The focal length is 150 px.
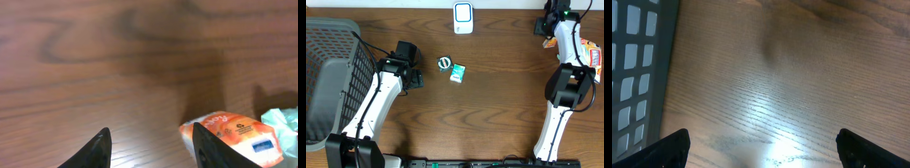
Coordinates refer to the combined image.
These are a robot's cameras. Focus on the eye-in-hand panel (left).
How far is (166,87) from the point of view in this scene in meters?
0.18

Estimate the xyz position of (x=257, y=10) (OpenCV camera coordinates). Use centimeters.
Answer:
(13.3, -8.8, 18.1)

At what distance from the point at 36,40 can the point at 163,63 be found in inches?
5.99

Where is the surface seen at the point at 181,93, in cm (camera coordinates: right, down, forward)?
(3.9, 1.2, 17.8)

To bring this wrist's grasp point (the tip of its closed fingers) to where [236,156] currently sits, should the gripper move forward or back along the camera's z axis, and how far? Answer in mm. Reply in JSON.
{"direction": "back", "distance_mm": 37}

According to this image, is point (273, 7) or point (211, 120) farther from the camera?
point (273, 7)

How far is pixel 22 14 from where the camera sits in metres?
0.18

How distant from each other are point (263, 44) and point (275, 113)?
0.266ft

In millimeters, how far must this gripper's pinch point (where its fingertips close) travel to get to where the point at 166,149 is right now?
95

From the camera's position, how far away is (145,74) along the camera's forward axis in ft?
0.58

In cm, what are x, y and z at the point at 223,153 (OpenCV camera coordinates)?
(3.1, 2.8, 6.1)

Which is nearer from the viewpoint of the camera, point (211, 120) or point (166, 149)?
point (211, 120)

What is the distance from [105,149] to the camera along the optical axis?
84mm

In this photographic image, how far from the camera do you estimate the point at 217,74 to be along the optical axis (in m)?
0.18

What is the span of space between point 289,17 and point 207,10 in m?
0.10

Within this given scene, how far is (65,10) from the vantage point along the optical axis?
0.18m

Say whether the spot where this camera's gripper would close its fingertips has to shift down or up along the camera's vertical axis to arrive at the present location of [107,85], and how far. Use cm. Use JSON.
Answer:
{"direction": "up", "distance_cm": 3.3}

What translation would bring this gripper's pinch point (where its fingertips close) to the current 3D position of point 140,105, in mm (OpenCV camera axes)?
(-8, -9, 82)

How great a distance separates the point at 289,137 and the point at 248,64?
92mm

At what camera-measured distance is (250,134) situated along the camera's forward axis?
0.375 feet

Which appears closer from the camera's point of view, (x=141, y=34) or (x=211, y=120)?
(x=211, y=120)

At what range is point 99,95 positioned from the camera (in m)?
0.18

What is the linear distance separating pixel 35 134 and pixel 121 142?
10.1cm

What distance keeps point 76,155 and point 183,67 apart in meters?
0.15

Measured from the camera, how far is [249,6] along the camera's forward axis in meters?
0.18
